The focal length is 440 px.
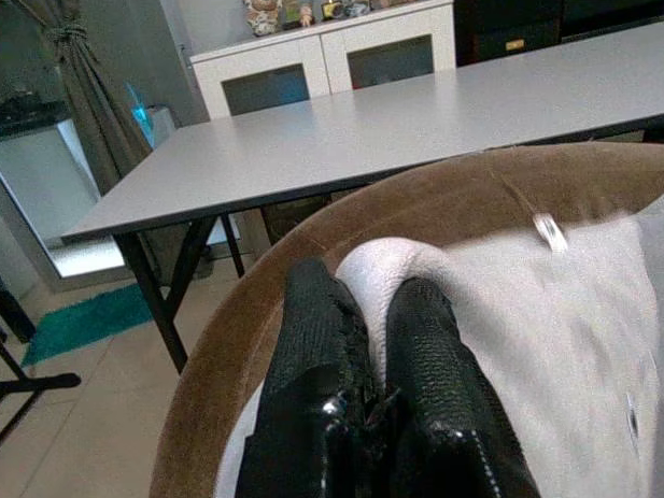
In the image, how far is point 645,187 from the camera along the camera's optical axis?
1.577 ft

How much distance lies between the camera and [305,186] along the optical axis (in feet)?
2.04

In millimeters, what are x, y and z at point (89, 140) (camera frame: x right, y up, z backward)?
(-778, 349, -1393)

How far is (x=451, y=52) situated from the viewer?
1.12 m

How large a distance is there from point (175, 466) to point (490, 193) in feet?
1.41

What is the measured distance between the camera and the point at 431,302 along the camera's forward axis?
0.07 m

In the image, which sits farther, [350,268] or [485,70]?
[485,70]

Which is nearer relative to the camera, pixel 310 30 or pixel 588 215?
pixel 588 215

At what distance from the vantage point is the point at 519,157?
0.54 metres

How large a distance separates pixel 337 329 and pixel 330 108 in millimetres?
995

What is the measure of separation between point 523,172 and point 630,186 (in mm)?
111

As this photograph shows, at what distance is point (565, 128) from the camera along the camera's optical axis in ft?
2.00

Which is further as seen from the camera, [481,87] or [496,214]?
[481,87]

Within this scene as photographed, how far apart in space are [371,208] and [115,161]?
47.62 inches

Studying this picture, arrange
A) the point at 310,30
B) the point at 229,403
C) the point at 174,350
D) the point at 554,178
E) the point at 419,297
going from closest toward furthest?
the point at 419,297 → the point at 229,403 → the point at 554,178 → the point at 174,350 → the point at 310,30

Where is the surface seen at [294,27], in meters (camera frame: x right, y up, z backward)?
(-0.111, 0.652, -1.275)

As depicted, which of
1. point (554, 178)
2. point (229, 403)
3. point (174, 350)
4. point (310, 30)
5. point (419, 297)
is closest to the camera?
point (419, 297)

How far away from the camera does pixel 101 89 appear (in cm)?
133.9

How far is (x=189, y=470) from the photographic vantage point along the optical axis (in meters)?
0.37

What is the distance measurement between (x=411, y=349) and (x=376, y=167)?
579 mm

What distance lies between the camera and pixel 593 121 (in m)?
0.61

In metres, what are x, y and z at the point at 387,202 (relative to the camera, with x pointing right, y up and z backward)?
(0.067, 0.056, -0.528)

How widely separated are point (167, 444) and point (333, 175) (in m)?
0.40
